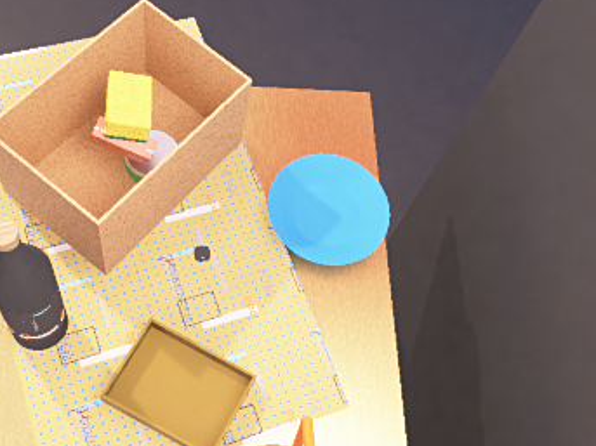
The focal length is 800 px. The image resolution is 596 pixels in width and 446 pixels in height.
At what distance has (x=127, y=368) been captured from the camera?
42.66 inches

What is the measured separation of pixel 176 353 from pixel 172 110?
0.396 meters

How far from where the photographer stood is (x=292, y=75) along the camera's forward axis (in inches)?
85.25

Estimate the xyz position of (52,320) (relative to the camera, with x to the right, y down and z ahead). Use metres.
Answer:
(-0.309, 0.123, 1.009)

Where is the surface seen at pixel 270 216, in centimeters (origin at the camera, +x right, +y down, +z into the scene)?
(-4.2, -1.0, 119.7)

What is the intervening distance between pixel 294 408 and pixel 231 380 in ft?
0.308

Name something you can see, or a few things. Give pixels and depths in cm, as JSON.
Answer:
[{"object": "bottle", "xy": [25, 288], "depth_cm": 90.1}, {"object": "plate", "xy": [329, 209], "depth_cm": 124.1}, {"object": "sponge", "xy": [129, 106], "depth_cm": 109.0}]

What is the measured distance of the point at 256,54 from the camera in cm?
217.6

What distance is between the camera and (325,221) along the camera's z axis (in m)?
1.231

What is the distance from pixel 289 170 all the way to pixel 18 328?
465 millimetres

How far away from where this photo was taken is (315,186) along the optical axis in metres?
1.254

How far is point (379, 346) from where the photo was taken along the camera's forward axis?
1.162m

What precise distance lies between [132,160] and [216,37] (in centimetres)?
107.9

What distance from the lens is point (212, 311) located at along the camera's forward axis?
1141 millimetres

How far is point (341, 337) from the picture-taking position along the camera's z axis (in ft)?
3.801
